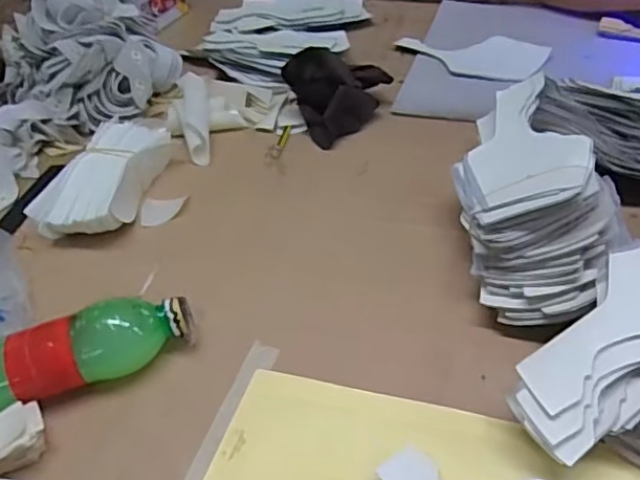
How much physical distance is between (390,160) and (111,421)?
1.214ft

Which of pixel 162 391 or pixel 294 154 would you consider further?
pixel 294 154

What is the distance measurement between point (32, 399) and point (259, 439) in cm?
16.7

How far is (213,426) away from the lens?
442 mm

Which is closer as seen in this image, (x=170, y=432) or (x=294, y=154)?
(x=170, y=432)

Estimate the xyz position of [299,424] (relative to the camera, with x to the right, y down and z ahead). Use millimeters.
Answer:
(-15, 131, 433)

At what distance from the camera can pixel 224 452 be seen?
0.426 metres

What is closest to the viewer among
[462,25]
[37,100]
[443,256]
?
[443,256]

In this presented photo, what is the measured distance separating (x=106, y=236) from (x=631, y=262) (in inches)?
17.97

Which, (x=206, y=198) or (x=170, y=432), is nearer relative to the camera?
(x=170, y=432)

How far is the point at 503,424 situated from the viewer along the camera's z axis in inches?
16.01

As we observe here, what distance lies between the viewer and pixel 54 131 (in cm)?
70.6

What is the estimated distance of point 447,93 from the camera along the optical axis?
715mm

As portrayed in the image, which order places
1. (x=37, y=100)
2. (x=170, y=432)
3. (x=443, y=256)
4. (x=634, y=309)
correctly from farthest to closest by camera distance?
(x=37, y=100), (x=443, y=256), (x=170, y=432), (x=634, y=309)

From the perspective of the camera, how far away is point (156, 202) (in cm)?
61.7

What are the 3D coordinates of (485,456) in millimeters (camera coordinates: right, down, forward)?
(105, 137, 385)

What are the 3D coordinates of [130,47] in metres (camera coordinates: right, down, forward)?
(-0.217, -0.220, 0.708)

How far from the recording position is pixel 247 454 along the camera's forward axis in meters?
0.423

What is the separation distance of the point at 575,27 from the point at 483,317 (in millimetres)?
496

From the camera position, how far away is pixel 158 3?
2.937ft

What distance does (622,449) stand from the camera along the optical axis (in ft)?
1.254

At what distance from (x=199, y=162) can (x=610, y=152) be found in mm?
408

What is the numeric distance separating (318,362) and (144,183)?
28.3 centimetres
